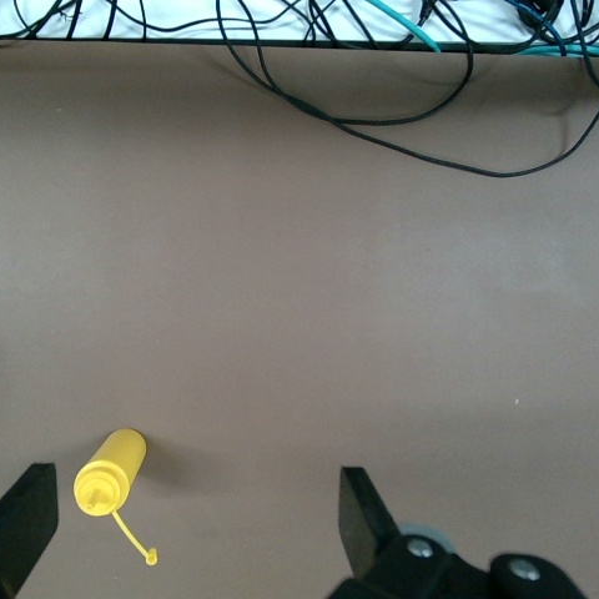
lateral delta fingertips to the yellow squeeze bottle 9.9 centimetres left.
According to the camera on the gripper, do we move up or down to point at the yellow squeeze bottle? Down.
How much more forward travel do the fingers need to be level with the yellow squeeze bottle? 23.7 centimetres.
